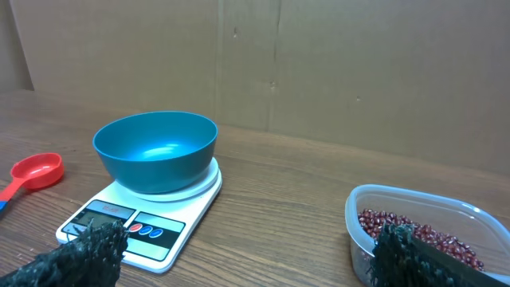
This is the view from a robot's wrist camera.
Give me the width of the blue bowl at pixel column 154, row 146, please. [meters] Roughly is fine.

~0.14 meters

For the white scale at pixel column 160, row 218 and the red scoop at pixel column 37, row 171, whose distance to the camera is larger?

The red scoop

